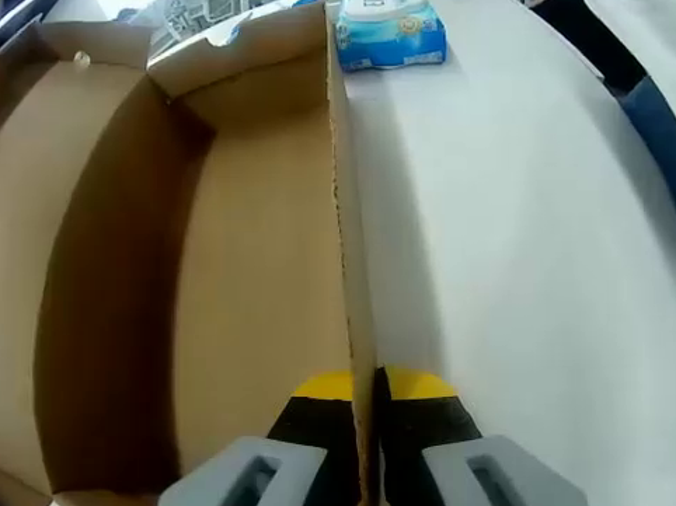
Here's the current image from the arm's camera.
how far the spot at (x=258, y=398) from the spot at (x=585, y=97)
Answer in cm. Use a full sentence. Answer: A string stretched from the spot at (x=258, y=398) to the spot at (x=585, y=97) would measure 33.9cm.
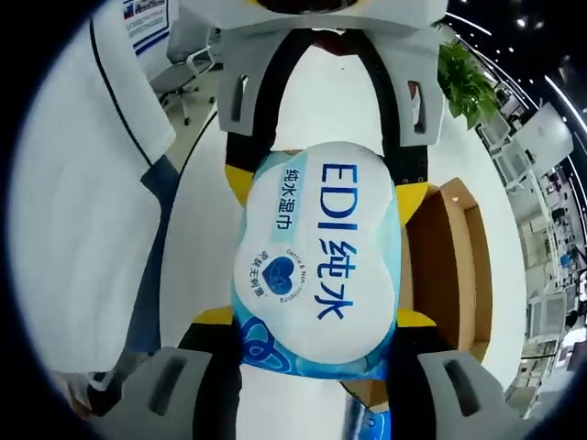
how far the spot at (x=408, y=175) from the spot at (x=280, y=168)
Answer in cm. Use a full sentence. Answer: A string stretched from the spot at (x=408, y=175) to the spot at (x=280, y=168) would measure 6.8cm.
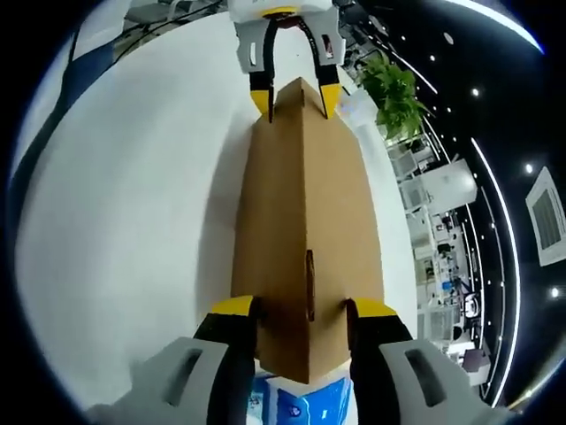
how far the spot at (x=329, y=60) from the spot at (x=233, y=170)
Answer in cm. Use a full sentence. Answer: A string stretched from the spot at (x=329, y=60) to the spot at (x=233, y=170) would measure 16.2cm.
